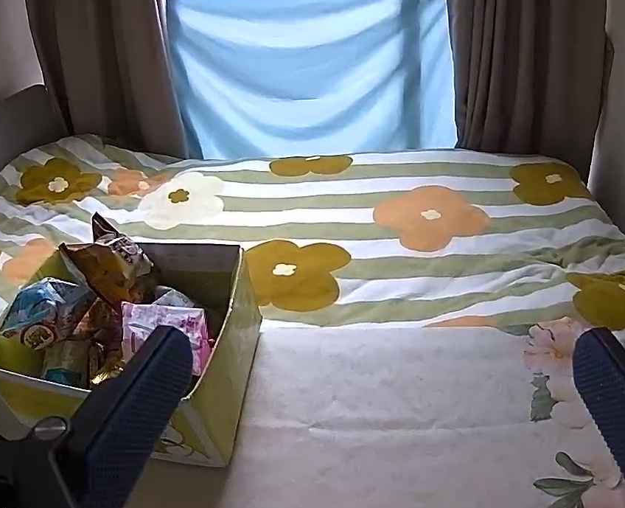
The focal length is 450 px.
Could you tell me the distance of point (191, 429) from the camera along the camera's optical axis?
38.8 cm

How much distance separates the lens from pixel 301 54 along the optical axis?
1.519 metres

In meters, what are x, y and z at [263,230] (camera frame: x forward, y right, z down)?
(1.132, -0.123, -0.058)

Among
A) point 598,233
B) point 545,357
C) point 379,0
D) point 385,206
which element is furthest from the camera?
point 379,0

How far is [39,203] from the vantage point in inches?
48.39

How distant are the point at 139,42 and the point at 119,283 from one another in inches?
51.33

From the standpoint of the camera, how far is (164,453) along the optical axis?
1.389 ft

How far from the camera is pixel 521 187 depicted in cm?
115.8

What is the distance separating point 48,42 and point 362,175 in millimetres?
1313

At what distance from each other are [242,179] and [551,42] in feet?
3.587

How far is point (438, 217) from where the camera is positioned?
1094 mm

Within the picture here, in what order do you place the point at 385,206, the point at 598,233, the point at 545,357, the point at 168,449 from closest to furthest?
1. the point at 168,449
2. the point at 545,357
3. the point at 598,233
4. the point at 385,206

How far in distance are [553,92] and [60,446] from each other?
5.191 ft

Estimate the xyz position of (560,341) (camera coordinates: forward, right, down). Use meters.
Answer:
(0.506, 0.309, 0.119)

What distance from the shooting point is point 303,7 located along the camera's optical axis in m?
1.431

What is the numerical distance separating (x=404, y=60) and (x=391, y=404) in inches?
52.43

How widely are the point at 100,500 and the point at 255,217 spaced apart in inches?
44.57

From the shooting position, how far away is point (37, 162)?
1353 mm

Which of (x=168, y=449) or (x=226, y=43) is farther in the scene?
(x=226, y=43)

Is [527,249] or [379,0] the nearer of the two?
[527,249]

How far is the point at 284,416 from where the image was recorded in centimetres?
48.8

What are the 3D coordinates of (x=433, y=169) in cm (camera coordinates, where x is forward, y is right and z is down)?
(128.7, 35.7, -24.7)

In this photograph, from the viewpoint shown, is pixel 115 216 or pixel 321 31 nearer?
pixel 115 216
